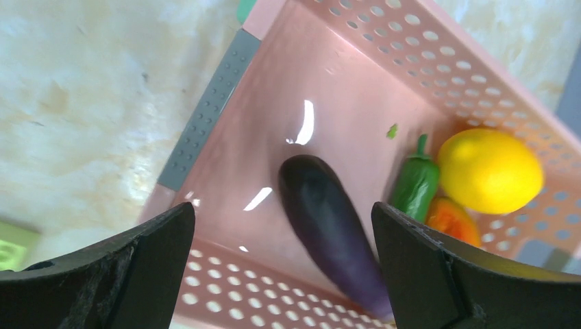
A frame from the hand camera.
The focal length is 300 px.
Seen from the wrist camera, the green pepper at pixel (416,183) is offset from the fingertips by 0.11 m to the right.
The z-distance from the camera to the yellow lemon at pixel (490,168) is 0.22 m.
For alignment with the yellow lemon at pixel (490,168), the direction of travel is right.
